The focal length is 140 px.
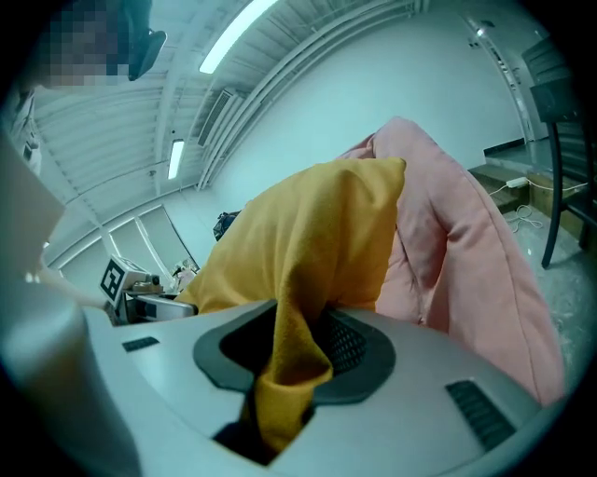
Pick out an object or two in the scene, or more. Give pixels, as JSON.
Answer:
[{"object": "pink seat", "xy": [466, 252]}, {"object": "pillow", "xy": [284, 374]}]

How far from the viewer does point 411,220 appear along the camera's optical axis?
24.4 cm

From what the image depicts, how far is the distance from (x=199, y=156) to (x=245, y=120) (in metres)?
1.52

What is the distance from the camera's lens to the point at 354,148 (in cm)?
37.4

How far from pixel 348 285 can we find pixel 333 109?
7.777ft

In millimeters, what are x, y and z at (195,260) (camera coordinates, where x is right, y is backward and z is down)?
(-2754, -3261, 755)

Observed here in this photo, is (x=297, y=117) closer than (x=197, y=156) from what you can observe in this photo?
Yes

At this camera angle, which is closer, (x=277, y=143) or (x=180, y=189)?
(x=277, y=143)

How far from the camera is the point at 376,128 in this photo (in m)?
1.45

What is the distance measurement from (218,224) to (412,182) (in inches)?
114.12

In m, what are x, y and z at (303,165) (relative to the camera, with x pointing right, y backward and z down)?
(0.092, -2.223, -1.121)

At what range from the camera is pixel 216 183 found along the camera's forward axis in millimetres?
3698

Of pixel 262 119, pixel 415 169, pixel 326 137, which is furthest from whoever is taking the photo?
pixel 262 119

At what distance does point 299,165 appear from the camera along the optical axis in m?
2.25

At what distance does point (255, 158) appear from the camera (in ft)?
8.72

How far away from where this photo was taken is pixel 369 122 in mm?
1450

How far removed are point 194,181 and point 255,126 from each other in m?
2.42

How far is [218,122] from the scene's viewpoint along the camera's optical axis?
1.85 metres
